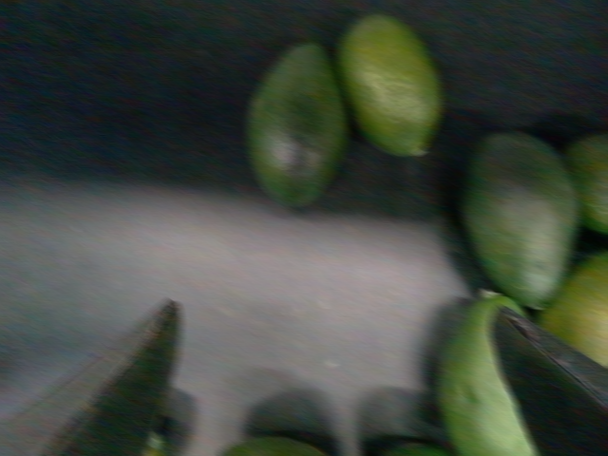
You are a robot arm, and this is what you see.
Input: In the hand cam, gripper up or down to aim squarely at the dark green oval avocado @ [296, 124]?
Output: Up
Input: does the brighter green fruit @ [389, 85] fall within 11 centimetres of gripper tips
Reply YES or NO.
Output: NO
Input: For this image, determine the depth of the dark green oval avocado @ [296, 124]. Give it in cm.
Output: 20.3 centimetres
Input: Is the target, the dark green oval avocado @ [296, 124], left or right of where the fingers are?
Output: Left
